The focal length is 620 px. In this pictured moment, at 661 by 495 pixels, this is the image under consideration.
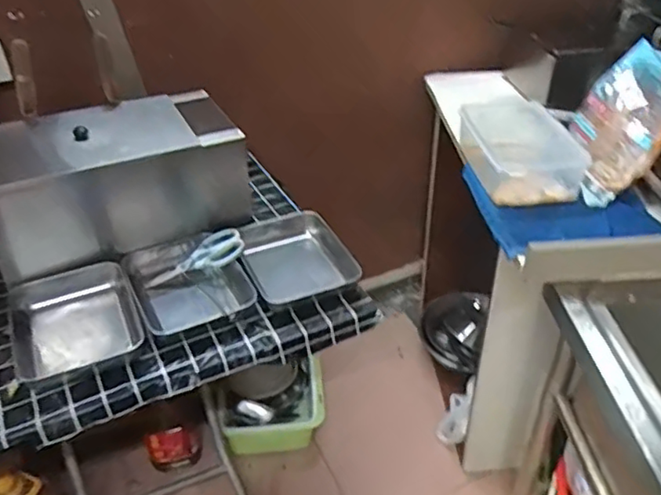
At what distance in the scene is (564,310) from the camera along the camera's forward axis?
99.8 centimetres

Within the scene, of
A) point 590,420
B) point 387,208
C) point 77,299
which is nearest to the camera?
point 590,420

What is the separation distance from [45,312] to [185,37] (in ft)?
2.15

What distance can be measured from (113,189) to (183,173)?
5.16 inches

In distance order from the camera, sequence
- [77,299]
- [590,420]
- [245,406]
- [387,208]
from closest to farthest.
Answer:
1. [590,420]
2. [77,299]
3. [245,406]
4. [387,208]

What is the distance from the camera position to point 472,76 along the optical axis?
1745 millimetres

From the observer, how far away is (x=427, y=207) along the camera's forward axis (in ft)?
6.28

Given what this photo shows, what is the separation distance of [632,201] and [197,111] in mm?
929

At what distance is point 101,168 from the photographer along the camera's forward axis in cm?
111.1

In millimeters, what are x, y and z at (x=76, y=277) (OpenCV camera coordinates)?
(-476, 57, 1177)

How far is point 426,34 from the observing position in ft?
5.45

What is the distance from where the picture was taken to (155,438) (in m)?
1.63

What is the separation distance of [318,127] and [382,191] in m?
0.32

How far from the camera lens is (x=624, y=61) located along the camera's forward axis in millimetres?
1219

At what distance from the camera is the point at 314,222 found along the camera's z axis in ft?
4.28

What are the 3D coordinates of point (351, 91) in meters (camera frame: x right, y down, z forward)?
(0.057, -0.417, 1.643)

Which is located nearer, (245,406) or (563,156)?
(563,156)

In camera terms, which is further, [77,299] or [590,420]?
[77,299]

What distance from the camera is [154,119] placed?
1204mm

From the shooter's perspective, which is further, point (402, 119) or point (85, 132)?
point (402, 119)

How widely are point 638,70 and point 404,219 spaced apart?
87.8 cm

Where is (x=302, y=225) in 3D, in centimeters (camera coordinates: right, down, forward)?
(-6.0, -4.6, 132.6)

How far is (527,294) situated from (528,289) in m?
0.02
